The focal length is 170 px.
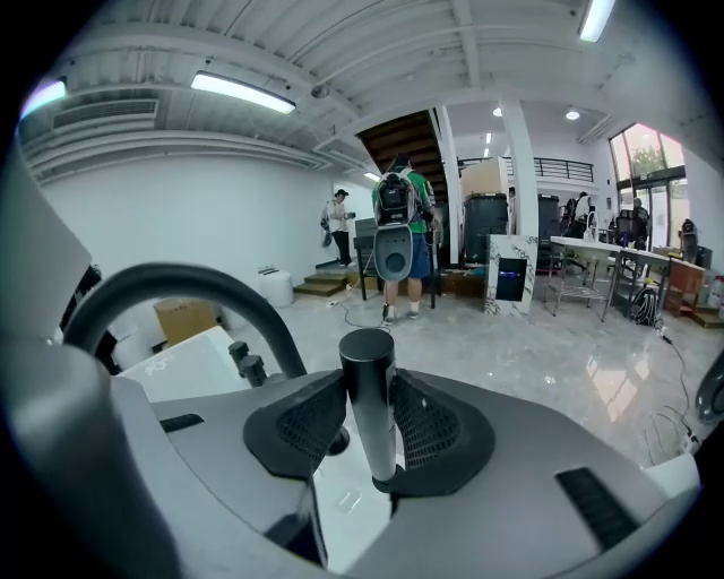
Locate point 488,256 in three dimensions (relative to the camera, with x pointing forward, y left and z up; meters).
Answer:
(1.608, -1.268, 0.339)

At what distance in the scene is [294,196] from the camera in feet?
10.053

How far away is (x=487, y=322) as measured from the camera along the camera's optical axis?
1445 millimetres

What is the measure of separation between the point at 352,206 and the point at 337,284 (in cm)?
287.4

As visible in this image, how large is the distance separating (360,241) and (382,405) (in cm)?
213.8

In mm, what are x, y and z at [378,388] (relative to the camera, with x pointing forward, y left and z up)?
(83, -5, -53)

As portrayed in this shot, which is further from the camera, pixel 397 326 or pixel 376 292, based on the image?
pixel 376 292

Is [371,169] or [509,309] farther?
[371,169]

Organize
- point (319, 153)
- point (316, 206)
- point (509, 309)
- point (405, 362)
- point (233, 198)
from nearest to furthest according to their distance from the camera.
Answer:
point (405, 362), point (509, 309), point (233, 198), point (319, 153), point (316, 206)

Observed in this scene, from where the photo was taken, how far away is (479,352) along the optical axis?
1.113m

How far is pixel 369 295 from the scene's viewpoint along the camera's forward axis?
8.359 feet

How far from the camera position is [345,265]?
3.689 meters

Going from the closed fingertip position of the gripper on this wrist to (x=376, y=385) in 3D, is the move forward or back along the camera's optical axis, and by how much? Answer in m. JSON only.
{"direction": "back", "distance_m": 0.025}

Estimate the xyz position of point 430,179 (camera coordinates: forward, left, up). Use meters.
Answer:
(3.095, -1.256, 2.254)

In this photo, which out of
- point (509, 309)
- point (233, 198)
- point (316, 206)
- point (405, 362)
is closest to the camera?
point (405, 362)

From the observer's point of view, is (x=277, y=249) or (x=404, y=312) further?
(x=277, y=249)

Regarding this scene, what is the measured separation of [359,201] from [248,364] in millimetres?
5399

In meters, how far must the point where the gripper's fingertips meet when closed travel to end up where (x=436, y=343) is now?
1.383

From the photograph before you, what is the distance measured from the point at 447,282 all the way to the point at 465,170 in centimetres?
281.4

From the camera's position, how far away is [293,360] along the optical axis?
154 millimetres

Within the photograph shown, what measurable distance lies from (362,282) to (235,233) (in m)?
2.145

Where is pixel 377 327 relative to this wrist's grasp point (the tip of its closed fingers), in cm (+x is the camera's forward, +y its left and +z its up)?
(157.5, -8.2, -34.5)

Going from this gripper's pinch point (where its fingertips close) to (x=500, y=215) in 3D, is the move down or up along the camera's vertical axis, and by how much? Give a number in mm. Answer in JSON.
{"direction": "up", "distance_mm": 976}

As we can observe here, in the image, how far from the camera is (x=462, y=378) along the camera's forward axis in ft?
3.055

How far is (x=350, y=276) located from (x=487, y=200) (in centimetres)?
241.7

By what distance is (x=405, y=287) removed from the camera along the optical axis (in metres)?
2.386

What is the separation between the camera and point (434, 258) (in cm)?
211.9
